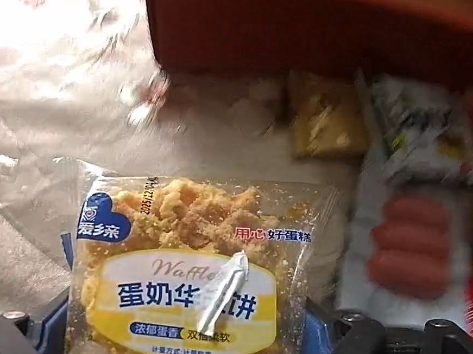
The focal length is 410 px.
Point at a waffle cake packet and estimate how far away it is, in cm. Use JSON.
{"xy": [187, 300], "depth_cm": 11.6}
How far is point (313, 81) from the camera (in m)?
0.204
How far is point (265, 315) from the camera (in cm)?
11.5
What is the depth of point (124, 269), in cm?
12.0
